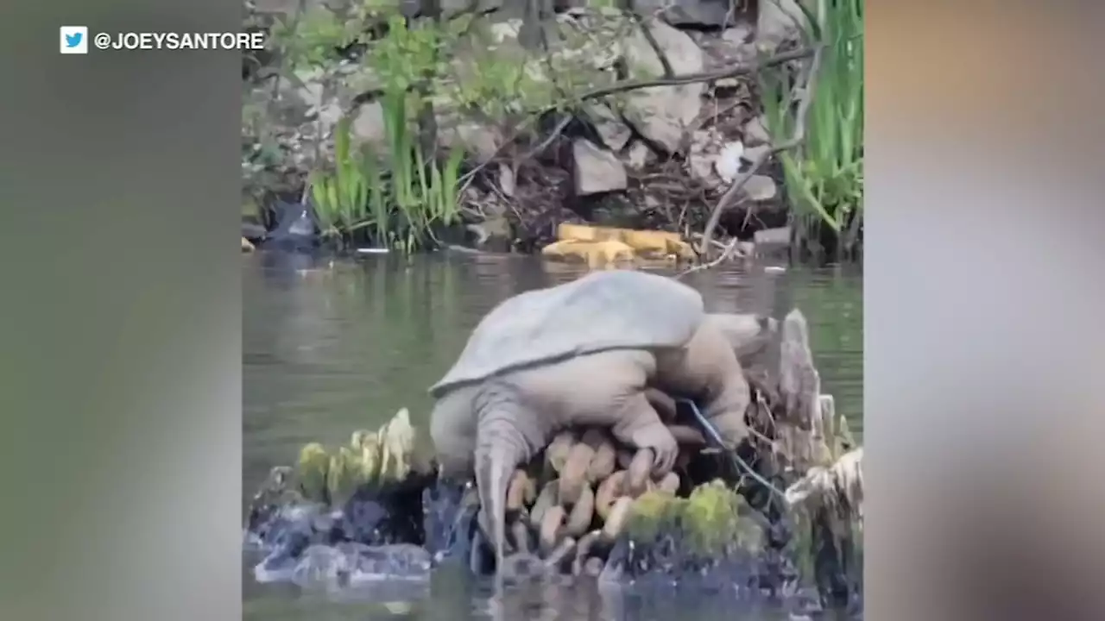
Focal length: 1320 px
[request] How wide is the rock at column 663, row 99, so I know how far to open the claw in meters?
[reply] 0.19 m.
[request] Measure the yellow object on shore at column 616, row 246 for me, longest side. (Unit: meters)
[reply] 0.36 m.
[request] how long the rock at column 663, row 99 is in meters?
[reply] 0.32 m.
[request] Q: distance between the rock at column 663, row 99 and the yellow object on shore at column 616, row 246 in meters?
[reply] 0.38 m.
[request] Tell me how far into the scene the yellow object on shore at column 616, row 246 sits, measured from the camera. (Unit: meters)
[reply] 3.27 m.
